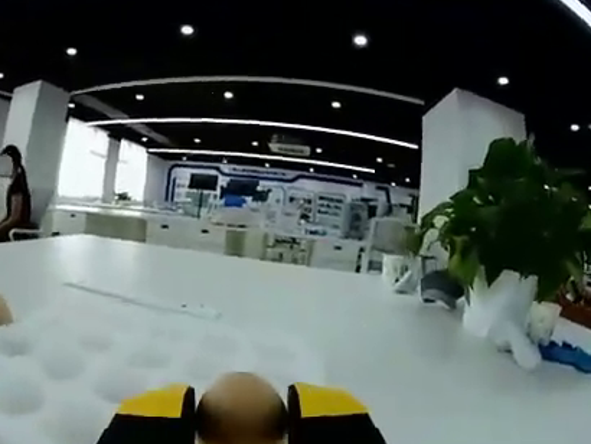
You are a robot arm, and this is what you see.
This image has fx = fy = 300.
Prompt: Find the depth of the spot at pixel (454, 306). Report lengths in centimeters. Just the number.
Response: 67

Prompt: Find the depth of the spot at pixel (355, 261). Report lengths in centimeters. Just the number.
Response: 273

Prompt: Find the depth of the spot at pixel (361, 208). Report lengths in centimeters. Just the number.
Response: 356

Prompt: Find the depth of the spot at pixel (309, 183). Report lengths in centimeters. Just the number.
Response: 634

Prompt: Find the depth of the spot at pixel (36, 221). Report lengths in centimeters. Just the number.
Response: 173

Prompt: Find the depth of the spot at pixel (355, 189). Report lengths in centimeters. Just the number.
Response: 635

